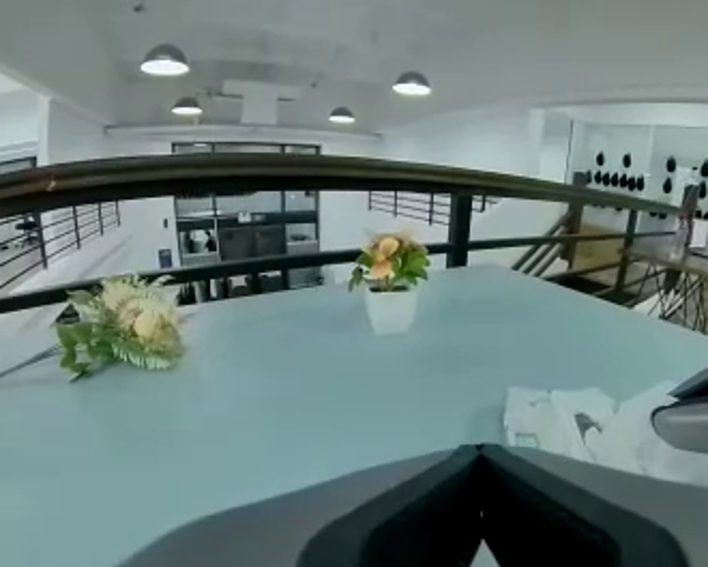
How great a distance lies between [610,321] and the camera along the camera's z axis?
0.454m

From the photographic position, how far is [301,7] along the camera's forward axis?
3558 millimetres

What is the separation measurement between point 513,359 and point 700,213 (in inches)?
200.63

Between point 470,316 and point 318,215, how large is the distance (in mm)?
6513

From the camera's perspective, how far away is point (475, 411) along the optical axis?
287 millimetres

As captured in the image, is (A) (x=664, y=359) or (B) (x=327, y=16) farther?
(B) (x=327, y=16)

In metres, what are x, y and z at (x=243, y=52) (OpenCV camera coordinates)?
(-1.914, -3.445, 4.579)

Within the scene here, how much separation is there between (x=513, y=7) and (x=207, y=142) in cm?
546.3

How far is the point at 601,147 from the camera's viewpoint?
384.9 cm

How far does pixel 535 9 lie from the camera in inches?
102.80

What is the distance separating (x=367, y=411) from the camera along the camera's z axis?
30.9cm

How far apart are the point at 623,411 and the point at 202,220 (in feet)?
23.244

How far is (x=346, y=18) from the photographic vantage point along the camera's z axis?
3.731 meters

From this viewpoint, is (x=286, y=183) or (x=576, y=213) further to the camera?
(x=576, y=213)

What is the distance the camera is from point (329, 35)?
4.166m

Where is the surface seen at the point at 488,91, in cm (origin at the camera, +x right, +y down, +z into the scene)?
(162.0, -261.2, 367.8)

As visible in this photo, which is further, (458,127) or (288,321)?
(458,127)

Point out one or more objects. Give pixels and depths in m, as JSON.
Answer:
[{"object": "pack", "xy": [565, 419], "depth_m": 0.190}]
